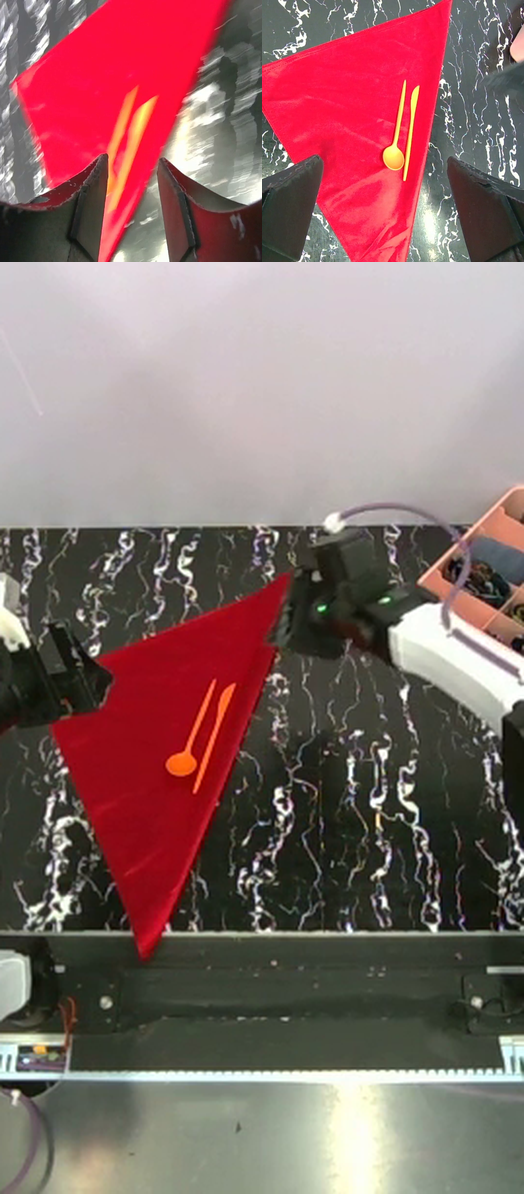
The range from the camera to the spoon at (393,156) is 0.380 m.
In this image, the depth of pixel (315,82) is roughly 0.354 m.
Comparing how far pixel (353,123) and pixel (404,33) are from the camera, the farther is pixel (404,33).
